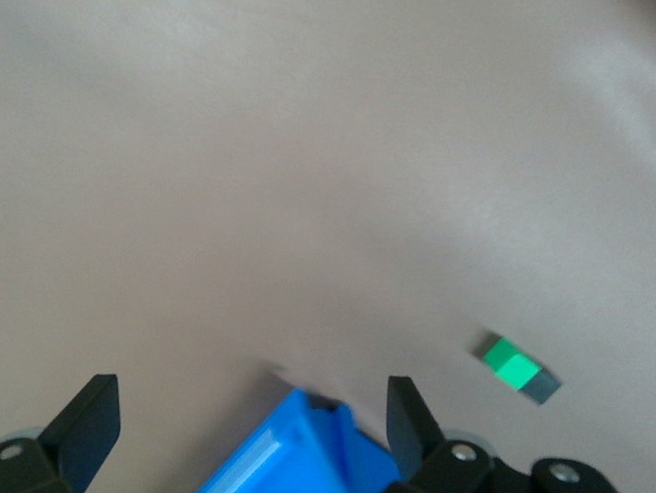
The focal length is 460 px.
**Horizontally speaking, is the green cube at pixel (x=510, y=363) right of the tool tip? (yes/no)**
Yes.

**How far up or down in the gripper frame must the TCP shift to be aligned with the blue bin at pixel (x=322, y=446)? Round it.**
Down: 16 centimetres.

**distance left right from fingers to the blue bin at pixel (x=322, y=446)? Round it.**
Right: 5 centimetres.

**How much further along its pointing direction must the tool tip go to reach the level of the blue bin at pixel (x=322, y=446)? Round it.**
25 centimetres.

**Advance the TCP 10 centimetres along its approach direction: would it remain short of the green cube at pixel (x=510, y=363)? (yes/no)**
Yes.

